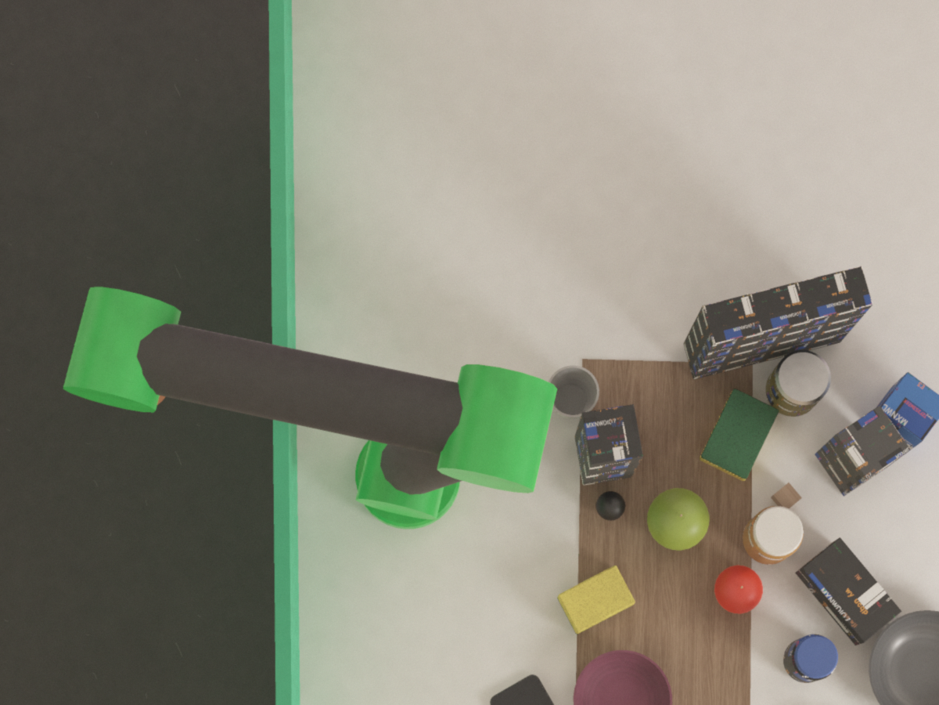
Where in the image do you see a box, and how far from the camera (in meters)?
(912,409), 3.107 meters

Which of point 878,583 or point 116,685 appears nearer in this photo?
point 878,583

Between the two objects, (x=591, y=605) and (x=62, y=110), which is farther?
(x=62, y=110)

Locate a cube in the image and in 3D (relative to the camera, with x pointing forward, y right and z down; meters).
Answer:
[786, 497], at (3.176, 0.428, 0.195)

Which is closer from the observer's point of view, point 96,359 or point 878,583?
point 96,359

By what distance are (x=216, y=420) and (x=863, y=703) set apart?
145.4 centimetres

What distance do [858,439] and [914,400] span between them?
12.8cm

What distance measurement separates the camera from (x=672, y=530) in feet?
10.24

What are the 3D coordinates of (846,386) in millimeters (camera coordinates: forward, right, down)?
(3232, 517, 47)

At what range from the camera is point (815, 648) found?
305.9 centimetres

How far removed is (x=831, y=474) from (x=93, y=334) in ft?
3.54

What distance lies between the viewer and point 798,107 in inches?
130.02

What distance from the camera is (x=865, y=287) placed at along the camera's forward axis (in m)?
2.98

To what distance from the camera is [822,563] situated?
3.12 metres

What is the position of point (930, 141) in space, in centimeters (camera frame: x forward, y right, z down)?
(329.4, 64.3, -29.5)

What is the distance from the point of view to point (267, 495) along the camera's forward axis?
4152 millimetres

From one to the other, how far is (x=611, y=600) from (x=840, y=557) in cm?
30.7

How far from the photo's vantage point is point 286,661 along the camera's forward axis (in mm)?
3003

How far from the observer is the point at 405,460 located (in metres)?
2.89
